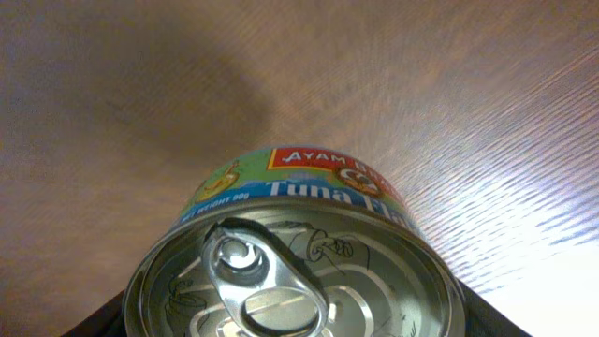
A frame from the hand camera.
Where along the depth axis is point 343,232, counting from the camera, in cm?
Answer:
Point 343,232 sits about 6.4 cm away.
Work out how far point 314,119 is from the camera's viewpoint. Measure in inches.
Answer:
Its depth is about 6.3 in.
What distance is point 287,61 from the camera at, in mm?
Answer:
It's roughly 153 mm from the lens.
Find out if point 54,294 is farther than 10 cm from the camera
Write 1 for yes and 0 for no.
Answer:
1
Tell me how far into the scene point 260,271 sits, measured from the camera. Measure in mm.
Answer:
About 64 mm.
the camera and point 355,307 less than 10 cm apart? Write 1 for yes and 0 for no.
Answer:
1
